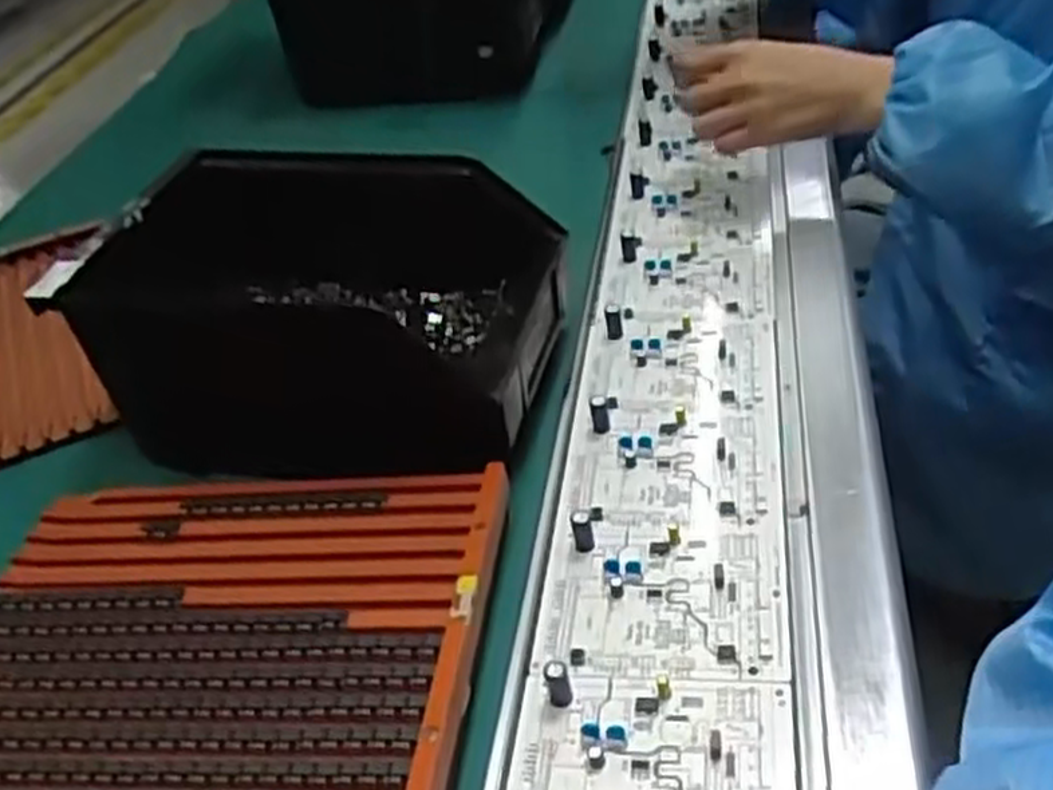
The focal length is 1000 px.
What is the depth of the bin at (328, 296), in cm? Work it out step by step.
Edges: (25, 300), (561, 316)
Real size ≈ 29.0 cm
Apparent size = √((561 - 25)² + (316 - 300)²) = 536 px
Depth = focal length · real size / apparent size = 1000 · 29.0 / 536 = 54.1 cm
